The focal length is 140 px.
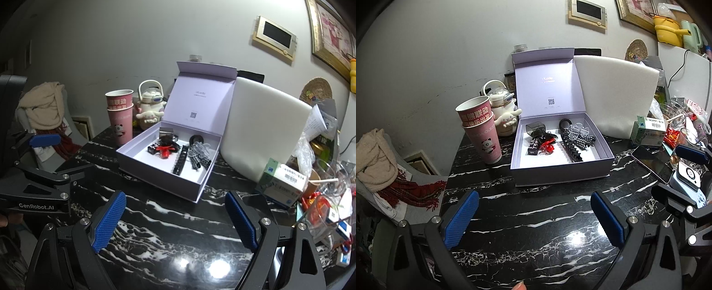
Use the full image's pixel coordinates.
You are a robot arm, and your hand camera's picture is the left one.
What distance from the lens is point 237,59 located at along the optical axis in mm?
540

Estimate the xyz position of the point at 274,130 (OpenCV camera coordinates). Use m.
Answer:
(0.223, -0.036, 0.270)

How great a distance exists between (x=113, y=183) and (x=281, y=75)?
2.732 feet

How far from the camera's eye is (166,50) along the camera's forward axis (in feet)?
1.970

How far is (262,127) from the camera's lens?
299 mm

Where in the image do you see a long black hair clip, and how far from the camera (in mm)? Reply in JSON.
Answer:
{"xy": [180, 162], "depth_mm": 362}

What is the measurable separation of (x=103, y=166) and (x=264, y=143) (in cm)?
43.6

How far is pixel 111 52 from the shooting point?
65.4cm

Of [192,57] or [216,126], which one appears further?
[192,57]

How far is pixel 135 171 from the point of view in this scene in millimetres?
330

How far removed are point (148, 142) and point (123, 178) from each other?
6.37 inches

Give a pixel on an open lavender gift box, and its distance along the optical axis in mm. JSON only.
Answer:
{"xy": [160, 179], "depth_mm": 299}

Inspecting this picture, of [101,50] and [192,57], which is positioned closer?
[192,57]

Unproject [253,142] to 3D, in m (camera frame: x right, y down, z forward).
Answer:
(0.196, -0.008, 0.333)

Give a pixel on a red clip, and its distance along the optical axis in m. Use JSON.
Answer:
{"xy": [164, 153], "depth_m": 0.400}

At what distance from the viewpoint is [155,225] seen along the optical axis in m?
0.235

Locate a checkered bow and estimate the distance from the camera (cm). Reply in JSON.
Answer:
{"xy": [199, 162], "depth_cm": 38.5}

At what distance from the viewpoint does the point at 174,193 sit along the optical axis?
30.1 cm

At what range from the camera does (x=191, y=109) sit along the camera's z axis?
1.556ft

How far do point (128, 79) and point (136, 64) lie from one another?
102 millimetres

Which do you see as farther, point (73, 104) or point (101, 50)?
point (73, 104)
